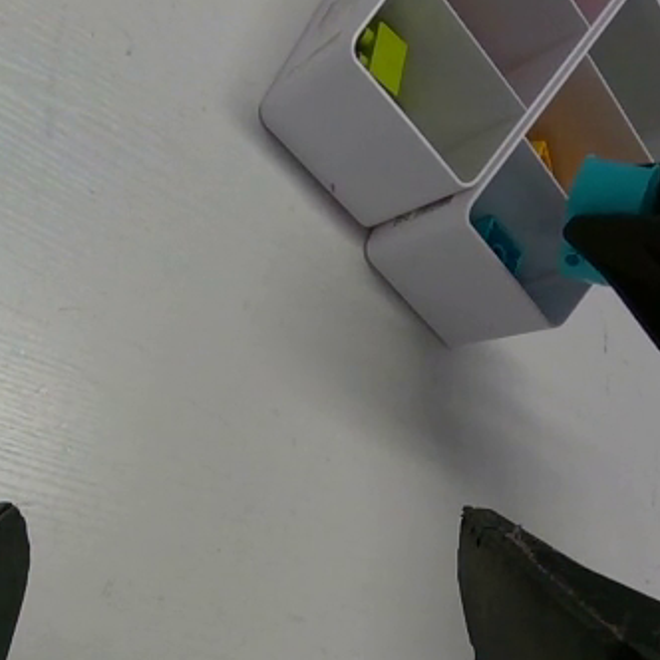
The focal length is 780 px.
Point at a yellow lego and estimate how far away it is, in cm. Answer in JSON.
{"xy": [382, 50], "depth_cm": 36.1}
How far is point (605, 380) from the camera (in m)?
0.595
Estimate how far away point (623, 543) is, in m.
0.588
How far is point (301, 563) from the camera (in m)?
0.387
